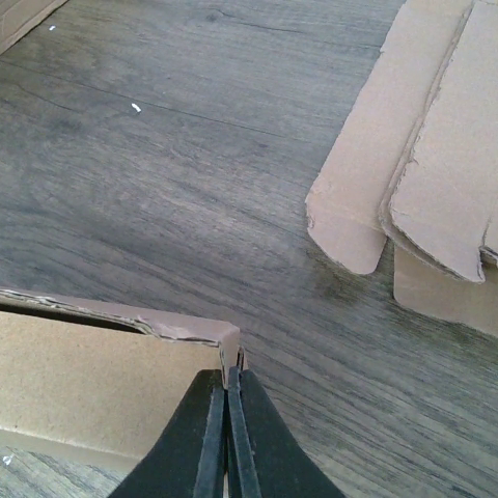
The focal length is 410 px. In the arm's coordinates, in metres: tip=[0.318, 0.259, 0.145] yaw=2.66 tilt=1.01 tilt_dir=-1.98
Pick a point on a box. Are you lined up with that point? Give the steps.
Box: at (68, 378)
Where the gripper would land if it went straight down: (224, 395)
Error right in the image ~ -0.039 m
Error up in the image ~ 0.004 m
Image right, in the arm's axes = (cos(yaw), sin(yaw)) = (cos(2.66), sin(2.66)) = (-0.886, 0.463)
Image up, in the arm's axes = (-sin(yaw), cos(yaw)) = (-0.463, -0.886)
Move = error right * image right + error up * image up = -0.039 * (-0.886, 0.463) + 0.004 * (-0.463, -0.886) = (0.033, -0.022) m
Target = tip + move = (0.318, 0.259) + (0.033, -0.022) = (0.351, 0.237) m
Distance to move = sqrt(0.033**2 + (-0.022)**2) = 0.040 m
Lined up (within 0.02 m)? 0.040 >= 0.02, so no
